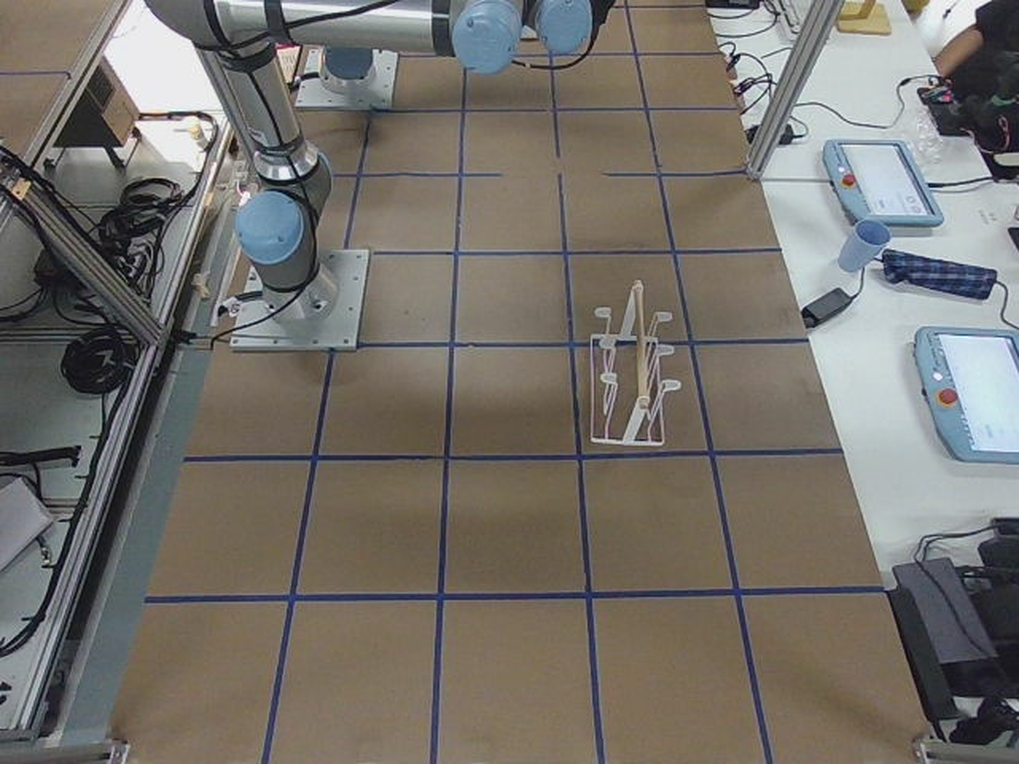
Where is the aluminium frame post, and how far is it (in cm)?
(804, 69), 115.5 cm
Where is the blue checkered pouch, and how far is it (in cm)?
(898, 266), 133.0 cm
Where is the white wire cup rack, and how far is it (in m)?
(626, 365), 1.143 m
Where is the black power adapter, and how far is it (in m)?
(812, 314), 1.274 m
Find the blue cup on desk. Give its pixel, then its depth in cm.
(868, 236), 131.5 cm
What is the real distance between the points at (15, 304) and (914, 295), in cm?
273.3
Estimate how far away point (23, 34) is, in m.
1.663
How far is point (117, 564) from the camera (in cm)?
176.6
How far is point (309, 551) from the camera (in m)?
0.981
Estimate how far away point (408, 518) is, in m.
1.010
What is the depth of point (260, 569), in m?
0.969
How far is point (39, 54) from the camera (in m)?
1.627
